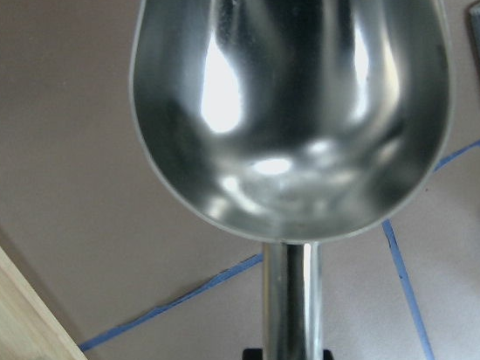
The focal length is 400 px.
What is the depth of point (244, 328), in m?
0.43
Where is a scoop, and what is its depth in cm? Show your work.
Pixel: (291, 76)
Endpoints: (148, 155), (437, 155)
Size in the image = 437 - 148 = 289 px
True size ≈ 7.7 cm
Depth = focal length · true size / size in the image = 400 · 7.7 / 289 = 10.7 cm
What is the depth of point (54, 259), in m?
0.36
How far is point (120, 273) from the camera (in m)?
0.38
